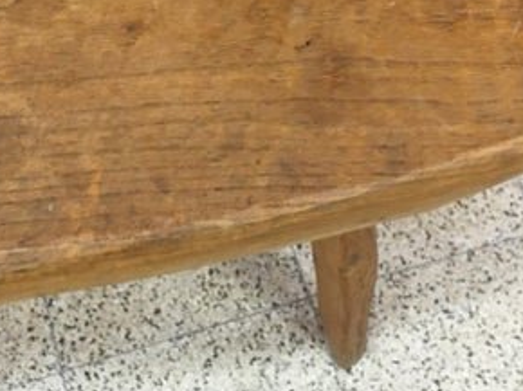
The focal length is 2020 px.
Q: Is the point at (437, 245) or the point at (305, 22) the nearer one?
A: The point at (305, 22).
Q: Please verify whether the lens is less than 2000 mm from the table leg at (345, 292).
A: Yes.
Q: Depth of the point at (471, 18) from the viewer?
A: 976 mm.
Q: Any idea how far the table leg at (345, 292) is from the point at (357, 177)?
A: 274 mm.
